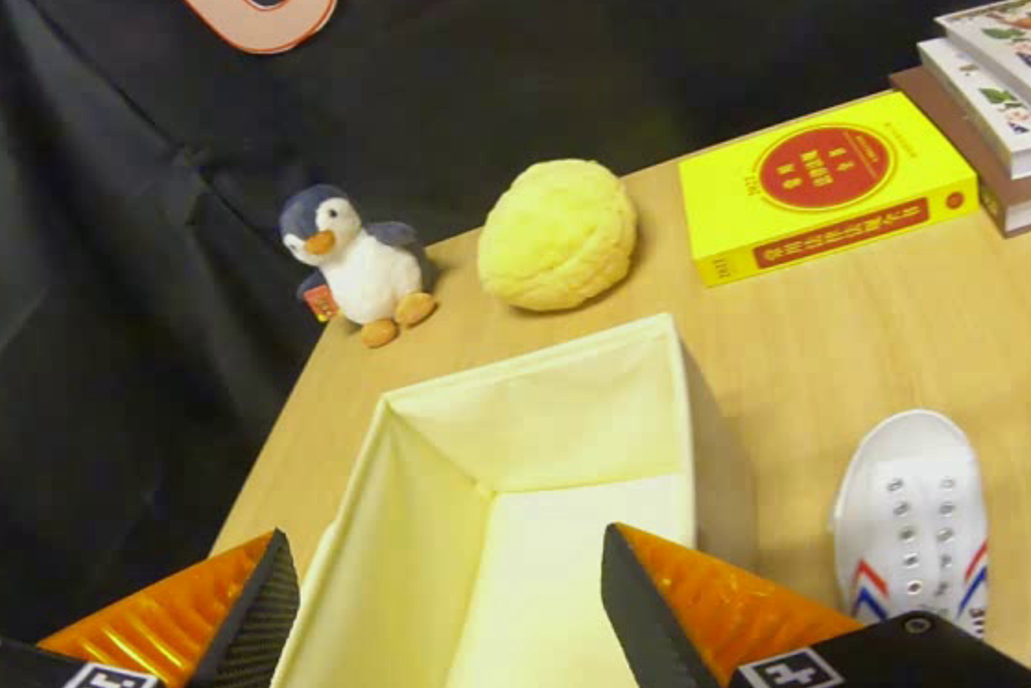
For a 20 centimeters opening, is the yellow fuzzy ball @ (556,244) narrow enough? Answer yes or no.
yes

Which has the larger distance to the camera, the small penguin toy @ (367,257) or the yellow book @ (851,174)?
the small penguin toy

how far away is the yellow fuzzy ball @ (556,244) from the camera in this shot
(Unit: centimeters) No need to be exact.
about 52 centimeters

